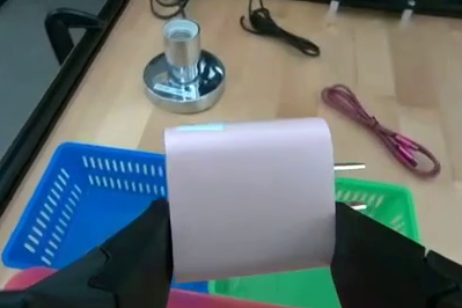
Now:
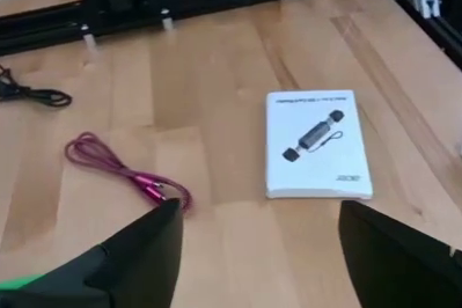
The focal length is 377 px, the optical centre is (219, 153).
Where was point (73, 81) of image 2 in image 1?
[318, 37]
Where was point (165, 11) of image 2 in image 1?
[411, 2]
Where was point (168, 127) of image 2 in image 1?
[409, 104]
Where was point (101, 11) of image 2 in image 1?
out of view
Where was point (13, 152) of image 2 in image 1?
[271, 80]
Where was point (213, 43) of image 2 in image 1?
[448, 45]
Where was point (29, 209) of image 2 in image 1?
hidden
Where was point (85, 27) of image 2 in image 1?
out of view
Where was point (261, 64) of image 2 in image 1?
out of view
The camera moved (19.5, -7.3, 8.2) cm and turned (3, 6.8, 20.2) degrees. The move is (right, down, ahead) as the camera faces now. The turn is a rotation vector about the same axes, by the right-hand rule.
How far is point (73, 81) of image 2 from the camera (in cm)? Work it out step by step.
Same point in image 1: (318, 37)
Lens distortion: small
Without the rotation = (318, 37) rotated by (-3, -6.8, -20.2) degrees = (230, 41)
Shift in x = 230 - 73 = 157 px
Pixels from centre = 230 - 219 = 11 px
Depth = (focal length * move right - pixels from centre * move ahead) / shift = (377 * 19.5 - 11 * 8.2) / 157 = (7351.5 - 90.2) / 157 = 7261.3 / 157 = 46.3 cm
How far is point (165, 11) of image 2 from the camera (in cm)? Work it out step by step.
Same point in image 1: (411, 2)
Lens distortion: small
Without the rotation = (411, 2) rotated by (-3, -6.8, -20.2) degrees = (300, -16)
Shift in x = 300 - 165 = 135 px
Pixels from centre = 300 - 219 = 81 px
Depth = (focal length * move right - pixels from centre * move ahead) / shift = (377 * 19.5 - 81 * 8.2) / 135 = (7351.5 - 664.2) / 135 = 6687.3 / 135 = 49.5 cm
